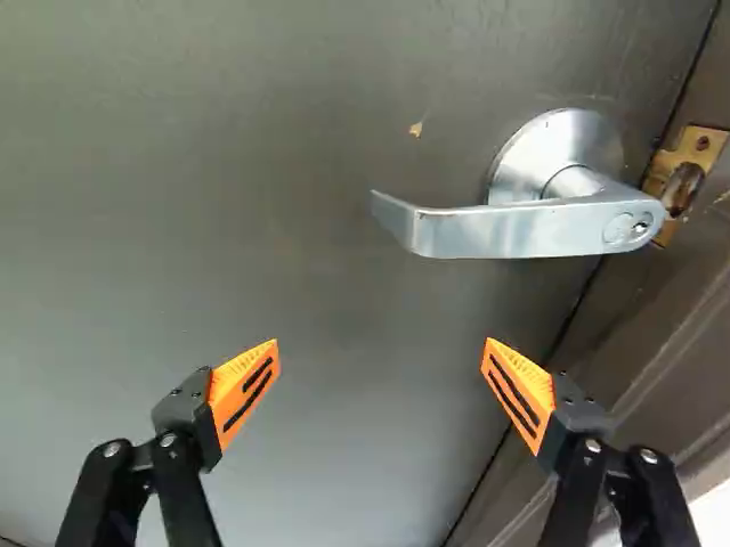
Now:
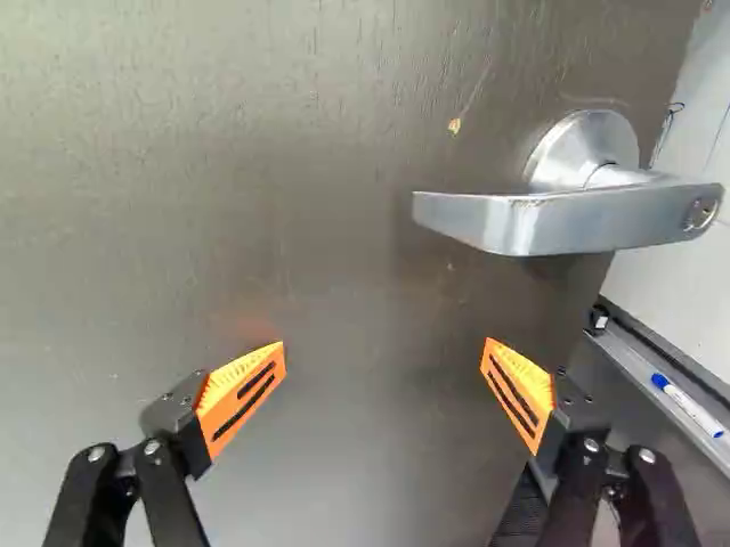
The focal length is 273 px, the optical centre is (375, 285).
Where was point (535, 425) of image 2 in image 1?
on the gripper
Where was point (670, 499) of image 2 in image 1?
on the gripper
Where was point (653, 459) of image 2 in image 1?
on the gripper
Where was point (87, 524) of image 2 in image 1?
on the gripper
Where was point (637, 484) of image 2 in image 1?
on the gripper
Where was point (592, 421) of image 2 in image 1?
on the gripper
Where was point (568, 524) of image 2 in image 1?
on the gripper
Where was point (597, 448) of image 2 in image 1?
on the gripper
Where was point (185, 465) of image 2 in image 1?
on the gripper
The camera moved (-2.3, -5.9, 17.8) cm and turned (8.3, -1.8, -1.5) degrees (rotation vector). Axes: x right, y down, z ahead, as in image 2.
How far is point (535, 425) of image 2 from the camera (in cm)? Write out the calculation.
Match in image 1: it moves with the camera, so can't triangulate
Estimated depth ≈ 12.4 cm
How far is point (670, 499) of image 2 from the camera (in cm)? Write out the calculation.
Match in image 1: it moves with the camera, so can't triangulate
Estimated depth ≈ 8.3 cm
